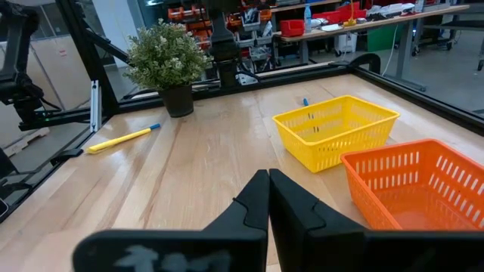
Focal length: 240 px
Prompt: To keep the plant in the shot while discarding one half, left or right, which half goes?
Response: right

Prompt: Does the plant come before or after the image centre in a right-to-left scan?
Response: after

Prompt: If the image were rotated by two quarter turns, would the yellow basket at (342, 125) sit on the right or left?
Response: left

